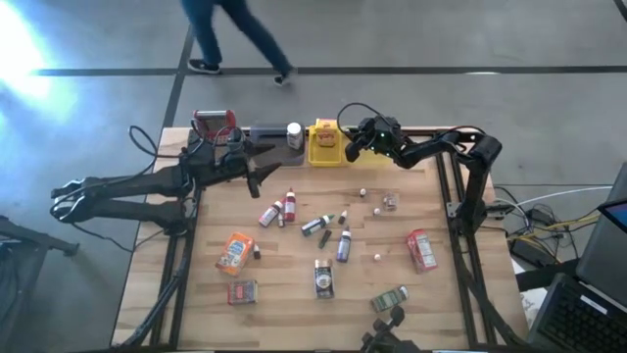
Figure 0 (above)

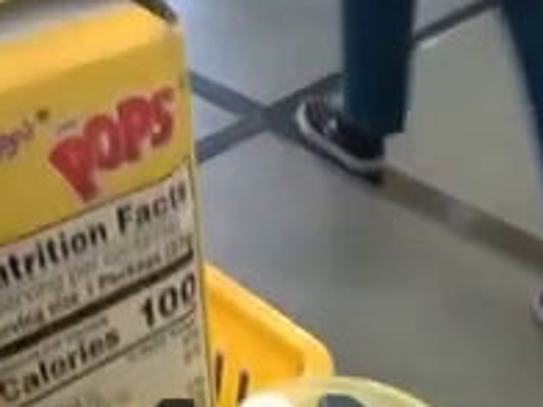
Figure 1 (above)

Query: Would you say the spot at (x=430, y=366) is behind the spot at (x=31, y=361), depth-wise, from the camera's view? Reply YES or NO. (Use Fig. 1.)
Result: YES
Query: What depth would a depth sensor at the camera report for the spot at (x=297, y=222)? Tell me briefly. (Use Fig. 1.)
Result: I'd estimate 1.71m.
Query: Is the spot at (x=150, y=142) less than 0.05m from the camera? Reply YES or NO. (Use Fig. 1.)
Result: NO
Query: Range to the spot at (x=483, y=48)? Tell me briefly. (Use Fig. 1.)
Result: 2.27m, roughly.
